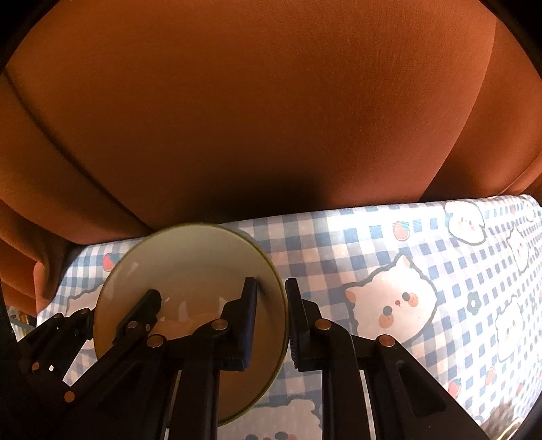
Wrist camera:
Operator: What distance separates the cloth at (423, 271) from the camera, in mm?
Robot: 167 mm.
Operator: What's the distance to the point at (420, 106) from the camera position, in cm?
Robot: I'd estimate 10.2 cm.
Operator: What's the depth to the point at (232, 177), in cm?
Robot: 15.6 cm.
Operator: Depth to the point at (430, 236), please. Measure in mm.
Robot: Roughly 186 mm from the viewpoint.
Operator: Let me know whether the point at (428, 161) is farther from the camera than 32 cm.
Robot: No.
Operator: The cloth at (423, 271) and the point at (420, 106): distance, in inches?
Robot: Straight line: 6.1 in.
